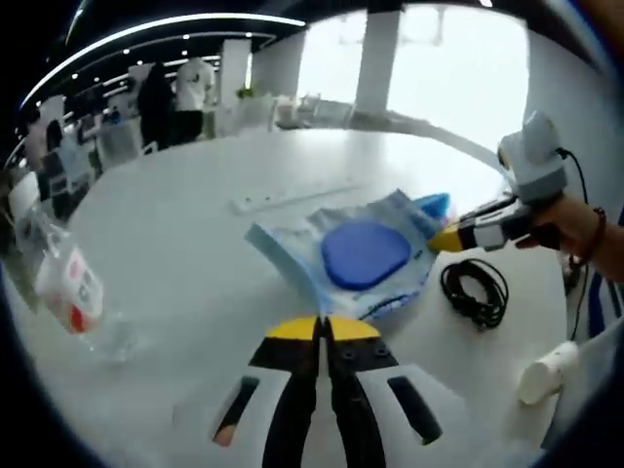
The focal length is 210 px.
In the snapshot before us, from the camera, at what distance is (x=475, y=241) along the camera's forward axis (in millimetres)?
164

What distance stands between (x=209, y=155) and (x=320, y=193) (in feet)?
1.295

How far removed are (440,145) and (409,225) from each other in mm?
1601

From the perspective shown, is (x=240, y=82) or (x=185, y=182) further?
(x=240, y=82)

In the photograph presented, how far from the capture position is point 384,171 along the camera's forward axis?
545mm

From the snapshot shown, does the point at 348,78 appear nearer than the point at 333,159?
No

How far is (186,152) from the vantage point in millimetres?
560

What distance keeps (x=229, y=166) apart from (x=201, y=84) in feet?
6.953

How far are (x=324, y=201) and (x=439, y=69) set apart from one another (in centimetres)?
250.1

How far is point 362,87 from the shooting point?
2480mm

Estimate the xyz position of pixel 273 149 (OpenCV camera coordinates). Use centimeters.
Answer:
(-14.4, -24.7, 60.0)

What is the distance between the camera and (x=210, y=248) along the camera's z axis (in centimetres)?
23.6

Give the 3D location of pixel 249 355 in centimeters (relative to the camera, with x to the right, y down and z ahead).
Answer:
(-5.9, 10.5, 14.2)

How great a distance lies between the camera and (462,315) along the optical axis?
0.187m

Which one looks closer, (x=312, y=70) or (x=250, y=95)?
(x=250, y=95)

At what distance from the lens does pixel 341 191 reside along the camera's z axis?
1.324ft

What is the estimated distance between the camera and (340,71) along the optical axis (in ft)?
8.772

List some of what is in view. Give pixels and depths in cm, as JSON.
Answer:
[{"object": "bag", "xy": [433, 206], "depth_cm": 32.4}]
